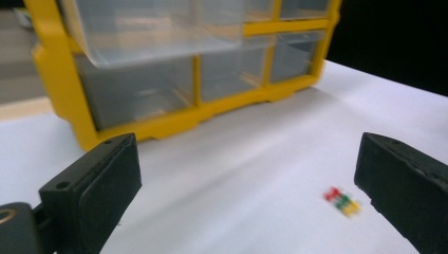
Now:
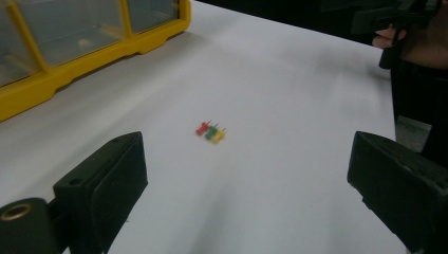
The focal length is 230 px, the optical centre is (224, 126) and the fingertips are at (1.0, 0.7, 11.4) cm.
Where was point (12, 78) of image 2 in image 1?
[174, 107]
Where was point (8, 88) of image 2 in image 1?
[170, 115]
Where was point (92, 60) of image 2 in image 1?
[230, 102]
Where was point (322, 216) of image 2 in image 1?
out of view
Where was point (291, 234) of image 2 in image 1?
out of view
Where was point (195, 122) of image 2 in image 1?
[322, 184]
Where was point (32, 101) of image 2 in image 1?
[181, 128]
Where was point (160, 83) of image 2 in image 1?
[286, 134]
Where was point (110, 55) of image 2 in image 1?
[245, 99]
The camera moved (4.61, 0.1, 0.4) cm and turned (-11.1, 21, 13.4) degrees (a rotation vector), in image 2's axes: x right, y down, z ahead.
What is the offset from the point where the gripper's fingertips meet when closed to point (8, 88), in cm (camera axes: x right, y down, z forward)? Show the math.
In image 1: (170, 115)
Lens distortion: small
Without the rotation = (170, 115) rotated by (11.1, -21, -13.4) degrees = (58, 90)
Shift in x = 58 - 8 = 50 px
Pixels from centre = 58 - 224 = -166 px
Depth = (focal length · move right - pixels from centre · move ahead) / shift = (230 · 4.61 - (-166) · 0.4) / 50 = (1060.3 - (-66.4)) / 50 = 1126.7 / 50 = 22.5 cm
Right of the camera ≈ -21.3 cm
Down from the camera ≈ -3.8 cm
Offset = (right, down, depth) - fingertips = (-21.3, -3.8, 22.5) - (1.0, 0.7, 11.4) = (-22.3, -4.5, 11.1) cm
Between the fingers? no
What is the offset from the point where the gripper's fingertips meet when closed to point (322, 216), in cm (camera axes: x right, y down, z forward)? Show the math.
In image 1: out of view, so can't triangulate
Depth by eye ≈ 18.8 cm
Right of the camera = (x - centre x) · depth / focal length = (322 - 224) · 18.8 / 230 = 8.0 cm
Down from the camera = (y - centre y) · depth / focal length = (216 - 126) · 18.8 / 230 = 7.4 cm
Offset = (right, down, depth) - fingertips = (8.0, 7.4, 18.8) - (1.0, 0.7, 11.4) = (7.0, 6.7, 7.4) cm
Between the fingers? no
